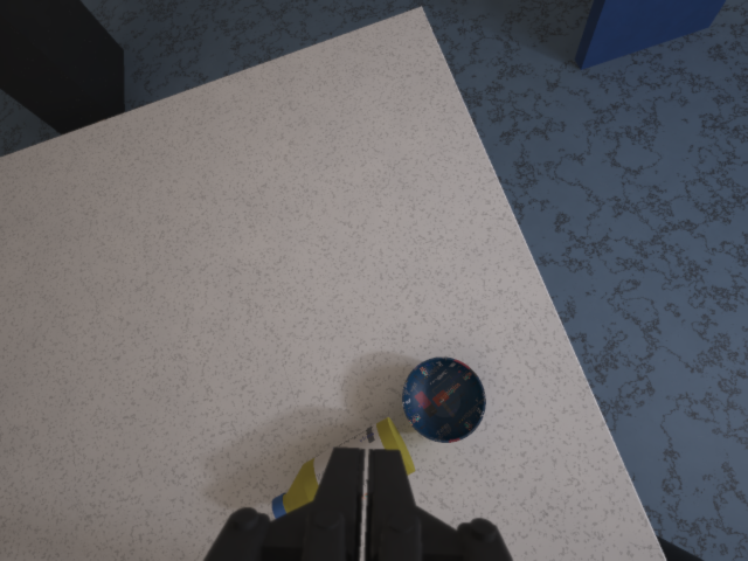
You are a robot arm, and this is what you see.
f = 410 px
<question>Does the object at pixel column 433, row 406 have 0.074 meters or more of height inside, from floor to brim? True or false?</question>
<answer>false</answer>
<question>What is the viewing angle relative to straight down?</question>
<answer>23°</answer>
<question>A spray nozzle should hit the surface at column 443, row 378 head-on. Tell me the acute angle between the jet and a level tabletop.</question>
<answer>60°</answer>
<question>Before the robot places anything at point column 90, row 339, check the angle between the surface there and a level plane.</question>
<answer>0°</answer>
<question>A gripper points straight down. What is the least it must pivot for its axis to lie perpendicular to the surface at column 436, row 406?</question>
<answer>1°</answer>
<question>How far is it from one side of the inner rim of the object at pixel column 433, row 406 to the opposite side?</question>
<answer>0.092 meters</answer>
